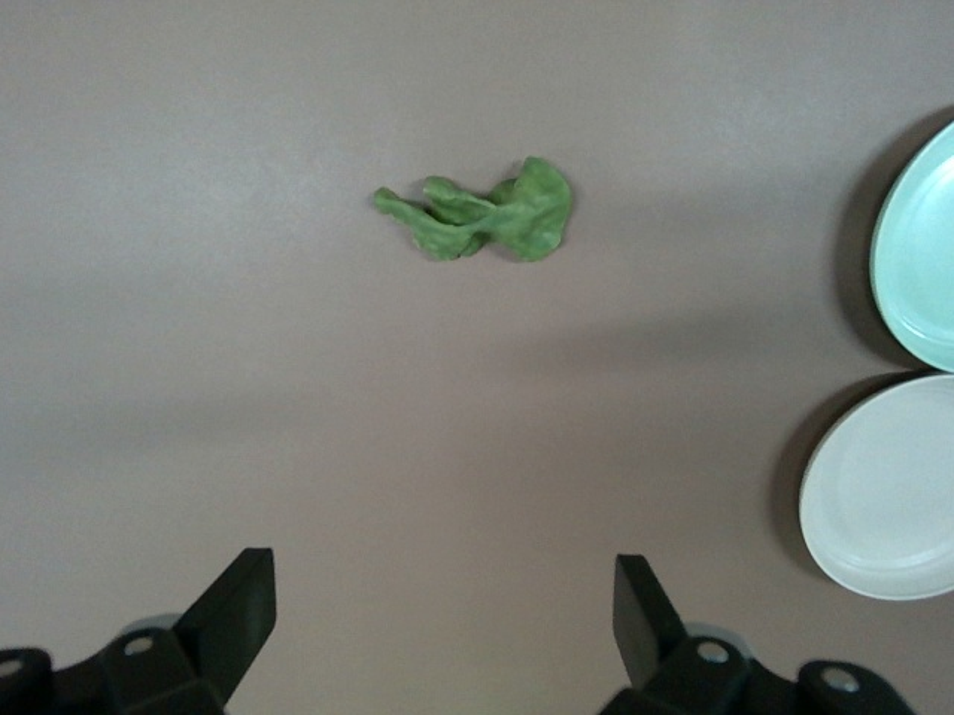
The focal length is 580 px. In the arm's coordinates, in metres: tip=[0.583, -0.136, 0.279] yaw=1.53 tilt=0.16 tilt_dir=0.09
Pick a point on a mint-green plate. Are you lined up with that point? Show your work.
Mint-green plate: at (913, 249)
Where the gripper would land: (460, 356)
Error right in the image ≈ 0.332 m
Error up in the image ≈ 0.076 m
Image right, in the arm's axes = (cos(yaw), sin(yaw)) = (cos(1.53), sin(1.53)) = (0.041, 0.999)
Image up, in the arm's axes = (-sin(yaw), cos(yaw)) = (-0.999, 0.041)
Move = error right · image right + error up · image up = 0.332 · (0.041, 0.999) + 0.076 · (-0.999, 0.041) = (-0.062, 0.335) m
Goal = tip + move = (0.583, -0.136) + (-0.062, 0.335) = (0.521, 0.199) m
Distance to move = √((-0.062)² + 0.335²) = 0.341 m
Lined up (within 0.02 m)? 0.341 ≥ 0.02, so no
